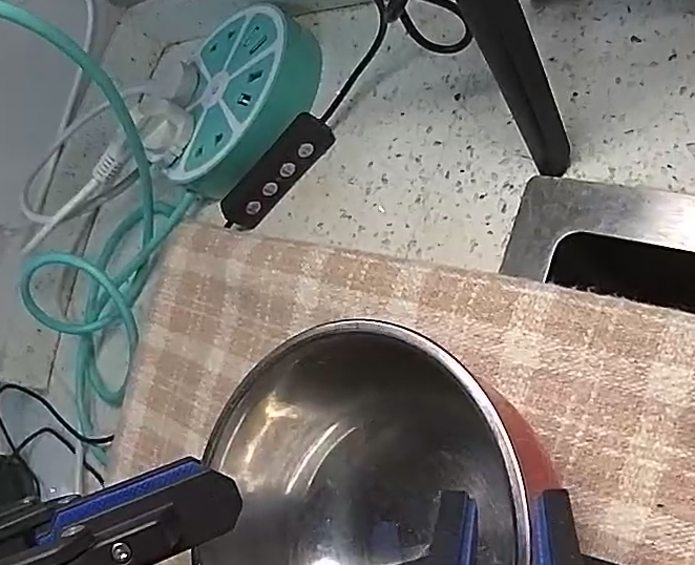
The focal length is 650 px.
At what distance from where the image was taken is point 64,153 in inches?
18.95

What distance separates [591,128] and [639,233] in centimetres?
5.0

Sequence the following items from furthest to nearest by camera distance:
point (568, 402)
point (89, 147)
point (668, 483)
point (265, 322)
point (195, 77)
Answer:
point (89, 147), point (195, 77), point (265, 322), point (568, 402), point (668, 483)

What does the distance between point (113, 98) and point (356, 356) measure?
0.677ft

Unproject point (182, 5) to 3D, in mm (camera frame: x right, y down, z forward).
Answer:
(-126, -195, 424)

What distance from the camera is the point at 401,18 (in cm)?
30.6

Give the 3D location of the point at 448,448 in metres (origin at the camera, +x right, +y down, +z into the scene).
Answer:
(0.025, 0.043, 0.161)

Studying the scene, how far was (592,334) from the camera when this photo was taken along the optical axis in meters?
0.176

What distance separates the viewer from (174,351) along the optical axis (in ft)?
1.015

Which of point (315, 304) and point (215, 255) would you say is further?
point (215, 255)

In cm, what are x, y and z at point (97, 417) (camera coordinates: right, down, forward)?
(-17.8, 8.7, 42.1)

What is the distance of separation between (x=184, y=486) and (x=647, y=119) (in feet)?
0.651

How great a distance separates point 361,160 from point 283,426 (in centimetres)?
15.9

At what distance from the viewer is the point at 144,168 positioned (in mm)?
350

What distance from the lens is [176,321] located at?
313 mm

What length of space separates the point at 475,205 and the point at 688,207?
0.087 meters

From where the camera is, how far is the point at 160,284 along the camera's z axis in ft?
1.071

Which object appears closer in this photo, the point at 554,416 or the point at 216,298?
the point at 554,416

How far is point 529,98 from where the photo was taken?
20.3 centimetres

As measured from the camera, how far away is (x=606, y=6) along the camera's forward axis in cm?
24.0

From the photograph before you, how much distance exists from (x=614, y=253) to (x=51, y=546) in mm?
195

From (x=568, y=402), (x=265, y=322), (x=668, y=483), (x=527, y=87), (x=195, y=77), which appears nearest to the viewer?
(x=668, y=483)

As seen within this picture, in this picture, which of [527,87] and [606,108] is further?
[606,108]
